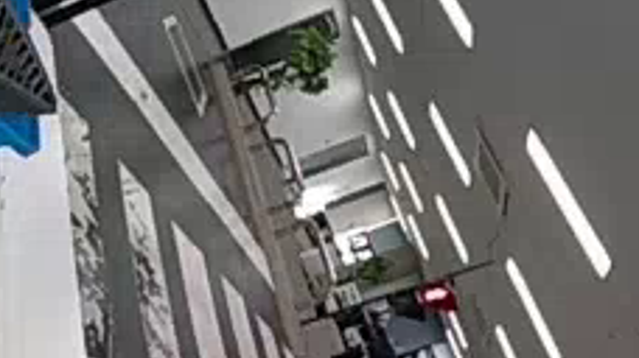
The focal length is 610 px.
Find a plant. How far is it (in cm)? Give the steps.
Position in the image: (309, 60)
Edge pixels: (299, 88), (314, 28)
Size in the image = sqrt((314 - 299)^2 + (88 - 28)^2) = 62 px
True size: about 86.1 cm
Depth = focal length * true size / size in the image = 610 * 86.1 / 62 = 847.1 cm
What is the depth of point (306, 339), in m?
7.335
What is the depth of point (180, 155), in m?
5.083
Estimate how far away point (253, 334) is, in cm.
535.5
